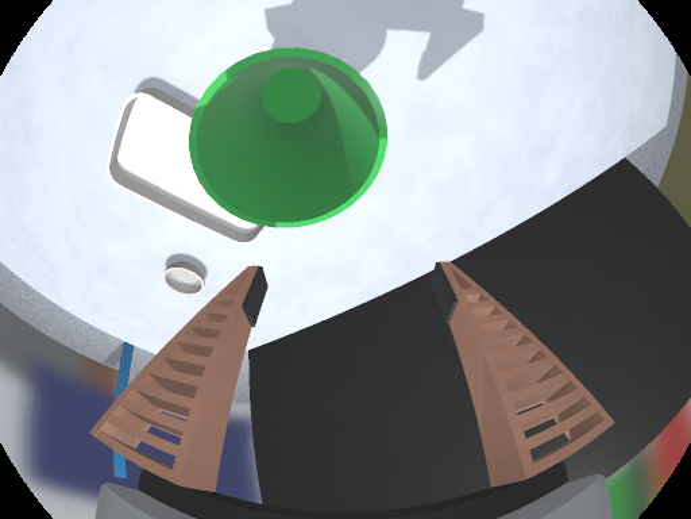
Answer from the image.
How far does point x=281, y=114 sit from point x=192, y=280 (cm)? 23cm
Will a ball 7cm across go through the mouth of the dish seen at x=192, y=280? nope
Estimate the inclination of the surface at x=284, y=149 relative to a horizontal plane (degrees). 84°
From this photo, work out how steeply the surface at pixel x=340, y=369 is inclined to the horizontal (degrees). 90°
